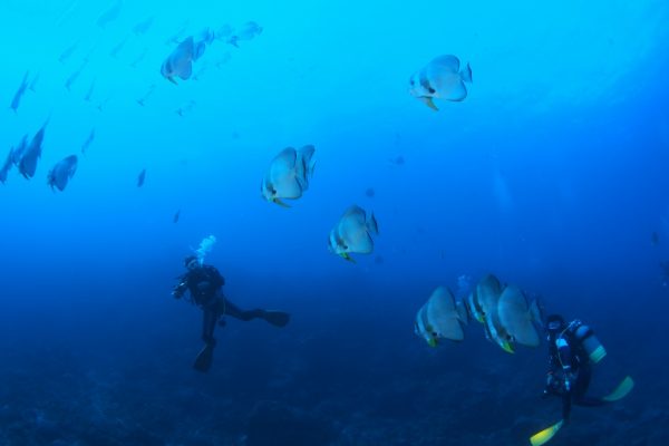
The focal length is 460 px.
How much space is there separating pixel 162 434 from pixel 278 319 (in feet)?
15.2

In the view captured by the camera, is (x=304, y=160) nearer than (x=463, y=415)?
Yes

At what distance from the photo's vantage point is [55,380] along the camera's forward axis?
15.7 m

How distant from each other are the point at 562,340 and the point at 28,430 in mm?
11774

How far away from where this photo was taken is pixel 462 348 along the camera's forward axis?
18344mm

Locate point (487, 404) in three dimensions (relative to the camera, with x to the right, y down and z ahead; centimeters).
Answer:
(444, 525, 1339)

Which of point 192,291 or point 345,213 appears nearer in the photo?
point 345,213

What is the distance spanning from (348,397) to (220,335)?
842 centimetres

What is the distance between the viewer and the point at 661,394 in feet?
45.0

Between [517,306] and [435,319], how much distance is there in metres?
0.62

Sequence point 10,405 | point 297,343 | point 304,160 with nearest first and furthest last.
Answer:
point 304,160 → point 10,405 → point 297,343

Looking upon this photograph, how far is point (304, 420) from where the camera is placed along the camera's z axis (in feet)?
40.8

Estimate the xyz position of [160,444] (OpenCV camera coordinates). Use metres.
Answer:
(-4.37, 5.54, 11.58)

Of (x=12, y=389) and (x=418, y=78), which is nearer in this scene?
(x=418, y=78)

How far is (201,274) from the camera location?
33.0ft

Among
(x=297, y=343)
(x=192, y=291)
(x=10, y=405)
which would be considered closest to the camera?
(x=192, y=291)

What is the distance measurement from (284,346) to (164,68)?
616 inches

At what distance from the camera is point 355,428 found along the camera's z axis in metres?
12.5

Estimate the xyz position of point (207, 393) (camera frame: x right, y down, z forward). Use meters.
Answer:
(-4.18, 5.62, 15.29)

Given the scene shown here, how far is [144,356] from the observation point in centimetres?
1969

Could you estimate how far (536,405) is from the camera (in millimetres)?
13000

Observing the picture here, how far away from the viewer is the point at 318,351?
725 inches

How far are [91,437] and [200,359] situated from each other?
378cm
